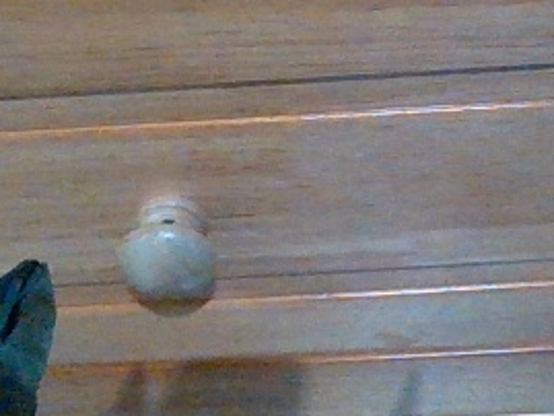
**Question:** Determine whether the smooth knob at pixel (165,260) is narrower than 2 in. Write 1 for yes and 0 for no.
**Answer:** 1

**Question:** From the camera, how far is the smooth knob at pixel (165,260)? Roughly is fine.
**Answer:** 20 cm

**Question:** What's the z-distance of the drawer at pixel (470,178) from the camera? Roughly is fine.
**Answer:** 20 cm

